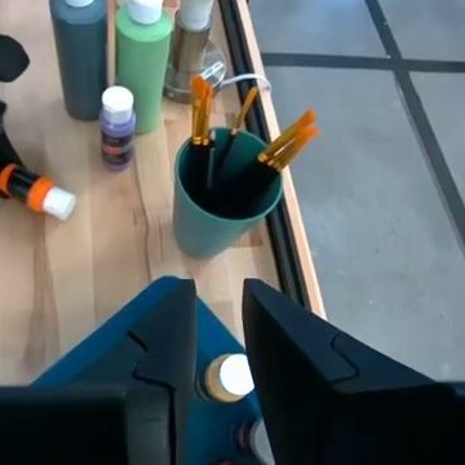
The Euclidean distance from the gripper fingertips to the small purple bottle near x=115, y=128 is 0.31 m.
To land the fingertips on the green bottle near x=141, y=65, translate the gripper 0.05 m to the left, 0.06 m up and 0.31 m forward.
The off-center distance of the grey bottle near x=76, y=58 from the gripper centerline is 0.11 m to the left.
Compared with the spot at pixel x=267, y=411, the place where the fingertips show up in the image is higher.
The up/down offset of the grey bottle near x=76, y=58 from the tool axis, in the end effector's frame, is 0.07 m up.
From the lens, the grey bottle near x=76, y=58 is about 0.39 m away.
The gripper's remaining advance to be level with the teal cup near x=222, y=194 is 0.27 m.
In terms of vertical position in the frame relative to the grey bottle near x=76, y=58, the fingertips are further down.
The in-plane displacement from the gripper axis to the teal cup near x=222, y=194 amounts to 0.02 m to the right and 0.05 m down.
